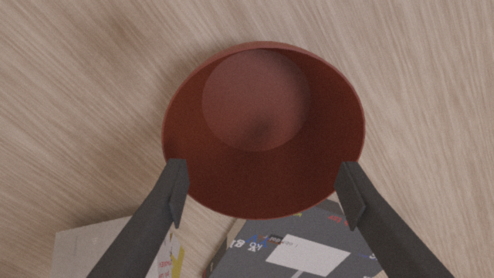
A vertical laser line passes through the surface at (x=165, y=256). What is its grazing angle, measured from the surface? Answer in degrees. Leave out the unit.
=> 0
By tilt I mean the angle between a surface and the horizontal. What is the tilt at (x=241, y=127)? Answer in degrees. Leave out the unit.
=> 0
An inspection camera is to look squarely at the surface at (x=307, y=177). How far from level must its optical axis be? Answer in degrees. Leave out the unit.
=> 8
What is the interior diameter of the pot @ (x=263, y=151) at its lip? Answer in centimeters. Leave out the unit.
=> 11.1
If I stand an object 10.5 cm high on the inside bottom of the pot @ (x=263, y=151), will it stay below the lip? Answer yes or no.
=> no
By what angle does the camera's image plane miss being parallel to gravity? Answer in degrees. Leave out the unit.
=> 59
